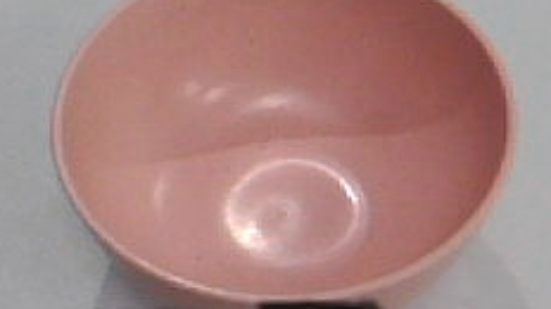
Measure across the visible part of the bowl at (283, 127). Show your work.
True span: about 13.8 cm
Edge pixels: (53, 128), (514, 128)
Span in the image = 514 - 53 = 461 px
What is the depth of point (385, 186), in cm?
38.3
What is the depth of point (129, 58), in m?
0.389
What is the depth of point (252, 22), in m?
0.402
